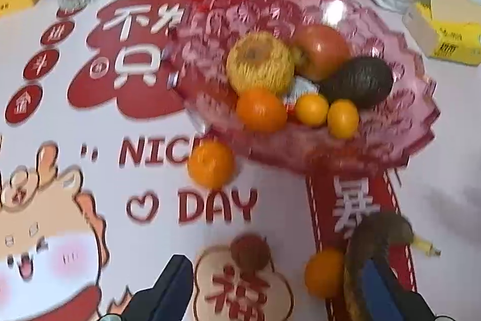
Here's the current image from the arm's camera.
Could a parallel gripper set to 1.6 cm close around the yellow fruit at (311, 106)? No.
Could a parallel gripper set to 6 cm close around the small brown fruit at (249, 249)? Yes.
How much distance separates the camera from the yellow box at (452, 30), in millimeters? Approximately 402 mm.
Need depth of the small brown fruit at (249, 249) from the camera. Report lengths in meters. Approximately 0.230 m.
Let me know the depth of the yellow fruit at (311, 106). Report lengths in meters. Approximately 0.298 m.
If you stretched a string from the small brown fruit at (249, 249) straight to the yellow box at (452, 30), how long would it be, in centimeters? Approximately 45.8 cm.
